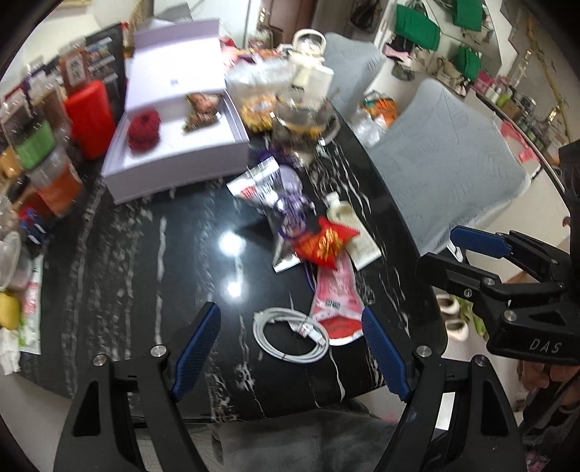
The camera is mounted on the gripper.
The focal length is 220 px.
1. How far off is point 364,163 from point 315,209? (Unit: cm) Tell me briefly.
Approximately 17.8 centimetres.
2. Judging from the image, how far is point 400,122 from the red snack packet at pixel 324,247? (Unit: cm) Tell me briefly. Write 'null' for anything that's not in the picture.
Approximately 58.4 centimetres.
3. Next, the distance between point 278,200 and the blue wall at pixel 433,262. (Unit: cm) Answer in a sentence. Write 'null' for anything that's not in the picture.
null
